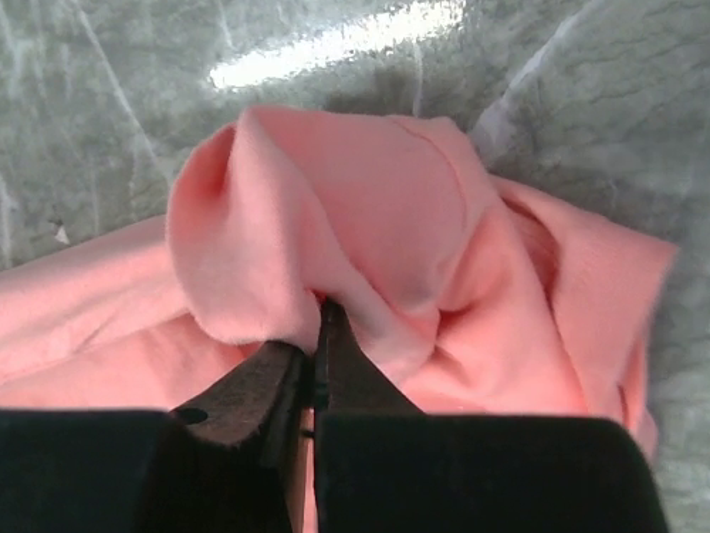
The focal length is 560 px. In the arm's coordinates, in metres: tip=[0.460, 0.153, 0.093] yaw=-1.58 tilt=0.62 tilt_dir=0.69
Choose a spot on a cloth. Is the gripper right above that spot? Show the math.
Cloth: pixel (499, 297)
Spot straight below the gripper: (361, 268)
Gap right in the picture ≈ 0.039 m
Gap up in the picture ≈ -0.013 m
Picture right, in the arm's axes = (cos(yaw), sin(yaw)) = (cos(-1.58), sin(-1.58)) = (-0.009, -1.000)
Picture up, in the arm's axes = (-sin(yaw), cos(yaw)) = (1.000, -0.009)
Move = gap right × picture right + gap up × picture up = 0.039 × (-0.009, -1.000) + (-0.013) × (1.000, -0.009) = (-0.013, -0.039) m
Target = tip + move = (0.460, 0.153) + (-0.013, -0.039) = (0.447, 0.114) m
Length of the move = √((-0.013)² + (-0.039)²) = 0.041 m
Lined up (within 0.02 m)? 0.041 ≥ 0.02, so no
